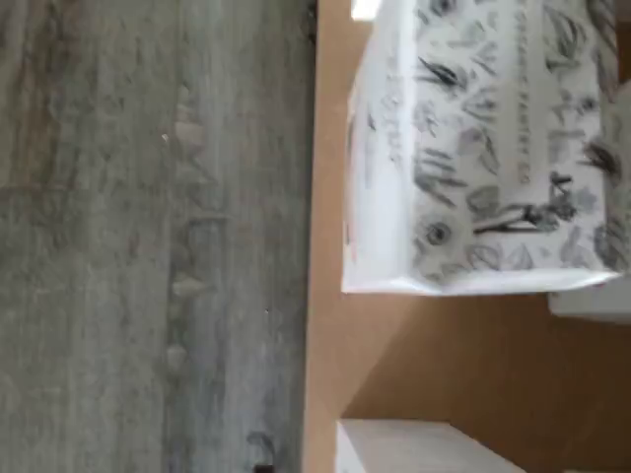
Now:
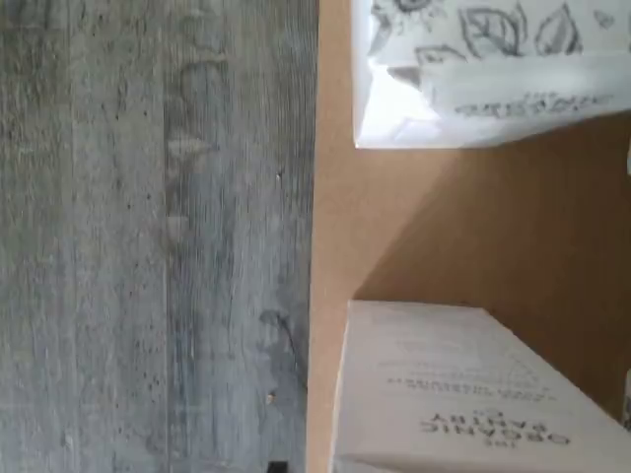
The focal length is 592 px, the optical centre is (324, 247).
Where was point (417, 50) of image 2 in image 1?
[441, 265]
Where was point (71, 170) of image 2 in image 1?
[83, 309]
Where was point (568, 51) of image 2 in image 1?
[527, 268]
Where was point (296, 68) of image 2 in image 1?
[282, 224]
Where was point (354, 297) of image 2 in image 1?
[341, 416]
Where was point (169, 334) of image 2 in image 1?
[163, 458]
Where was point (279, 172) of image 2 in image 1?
[267, 309]
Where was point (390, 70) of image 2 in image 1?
[427, 275]
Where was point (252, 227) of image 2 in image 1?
[243, 356]
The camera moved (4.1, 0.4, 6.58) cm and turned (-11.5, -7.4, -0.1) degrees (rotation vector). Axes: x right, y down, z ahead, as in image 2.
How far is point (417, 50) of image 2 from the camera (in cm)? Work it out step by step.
Match in image 1: (441, 265)
Lens distortion: small
Without the rotation = (441, 265) rotated by (11.5, 7.4, 0.1) degrees = (526, 144)
Shift in x = 526 - 417 = 109 px
Pixels from centre = 526 - 324 = 202 px
Depth = (focal length × move right - pixels from centre × move ahead) / shift = (592 × 4.1 - 202 × 6.58) / 109 = (2427.2 - 1329.16) / 109 = 1098.04 / 109 = 10.1 cm
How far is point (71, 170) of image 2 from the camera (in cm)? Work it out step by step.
Match in image 1: (83, 309)
Lens distortion: small
Without the rotation = (83, 309) rotated by (11.5, 7.4, 0.1) degrees = (168, 189)
Shift in x = 168 - 71 = 97 px
Pixels from centre = 168 - 324 = -156 px
Depth = (focal length × move right - pixels from centre × move ahead) / shift = (592 × 4.1 - (-156) × 6.58) / 97 = (2427.2 - (-1026.48)) / 97 = 3453.68 / 97 = 35.6 cm
